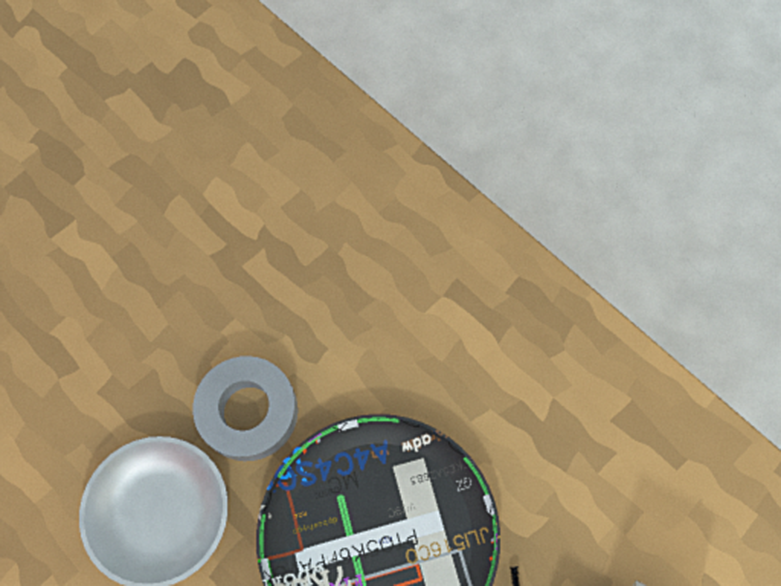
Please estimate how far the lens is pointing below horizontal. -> 71 deg
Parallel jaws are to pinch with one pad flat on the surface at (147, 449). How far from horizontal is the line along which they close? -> 43 deg
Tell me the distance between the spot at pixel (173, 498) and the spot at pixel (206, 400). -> 6.4 cm
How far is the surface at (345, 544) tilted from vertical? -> 90 deg
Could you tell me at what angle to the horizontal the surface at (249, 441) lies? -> 0 deg
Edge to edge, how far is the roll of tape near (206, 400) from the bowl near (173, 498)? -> 0.6 cm
